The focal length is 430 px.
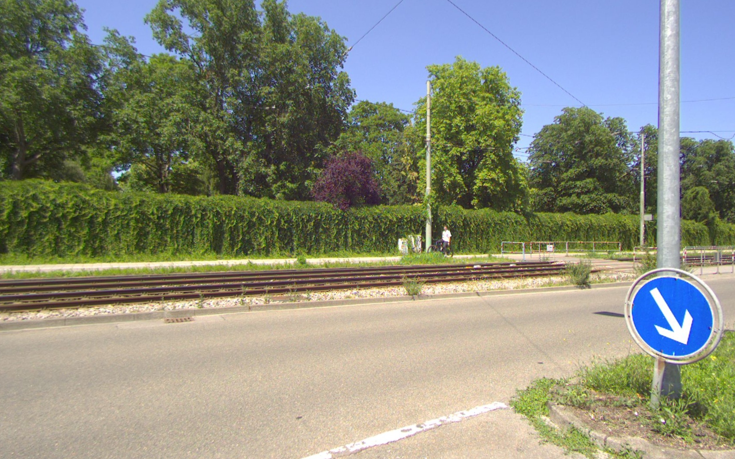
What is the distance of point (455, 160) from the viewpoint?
34930 mm

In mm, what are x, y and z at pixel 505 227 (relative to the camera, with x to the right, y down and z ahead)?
(9915, -94, 31166)

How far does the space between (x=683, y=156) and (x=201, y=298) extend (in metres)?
69.8

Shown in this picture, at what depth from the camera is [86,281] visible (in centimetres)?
1110

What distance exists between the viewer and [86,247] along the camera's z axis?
17251mm

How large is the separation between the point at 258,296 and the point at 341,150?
16.0 metres

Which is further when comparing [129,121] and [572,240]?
[572,240]

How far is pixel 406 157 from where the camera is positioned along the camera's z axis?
44.2 meters

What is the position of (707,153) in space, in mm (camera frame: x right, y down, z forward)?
(44550, -9577, 57292)

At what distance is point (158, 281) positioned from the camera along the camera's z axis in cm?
1201

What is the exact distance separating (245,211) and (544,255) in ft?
57.4

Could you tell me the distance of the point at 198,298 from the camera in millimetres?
8464

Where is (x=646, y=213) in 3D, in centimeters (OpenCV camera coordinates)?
(2597, -147, 4056)

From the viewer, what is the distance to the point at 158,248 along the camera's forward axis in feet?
61.4

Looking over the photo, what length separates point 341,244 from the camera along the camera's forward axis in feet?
78.0

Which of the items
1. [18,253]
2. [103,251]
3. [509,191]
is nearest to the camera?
[18,253]

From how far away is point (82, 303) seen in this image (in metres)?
8.45

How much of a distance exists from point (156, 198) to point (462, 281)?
13783 mm

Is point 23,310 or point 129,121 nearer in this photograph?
point 23,310

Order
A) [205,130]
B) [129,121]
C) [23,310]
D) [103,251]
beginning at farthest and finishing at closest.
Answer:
[205,130] → [129,121] → [103,251] → [23,310]

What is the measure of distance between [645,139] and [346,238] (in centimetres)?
3407

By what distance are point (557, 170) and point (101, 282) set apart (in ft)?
167

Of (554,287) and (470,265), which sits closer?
(554,287)
